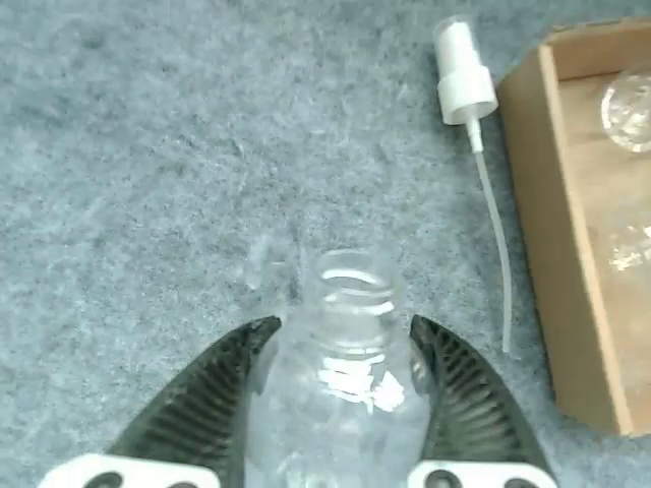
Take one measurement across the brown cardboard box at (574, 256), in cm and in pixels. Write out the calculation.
Actual size ~ 15.7 cm
Edge pixels: (574, 27), (574, 416)
Apparent size = 416 - 27 = 389 px
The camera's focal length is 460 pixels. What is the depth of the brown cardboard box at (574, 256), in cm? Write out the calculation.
Depth = focal length * actual size / apparent size = 460 * 15.7 / 389 = 18.6 cm
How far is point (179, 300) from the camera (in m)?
0.197
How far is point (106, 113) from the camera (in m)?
0.198
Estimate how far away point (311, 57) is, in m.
0.209
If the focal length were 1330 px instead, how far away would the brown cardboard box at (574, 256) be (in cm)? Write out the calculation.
Depth = focal length * actual size / apparent size = 1330 * 15.7 / 389 = 53.7 cm
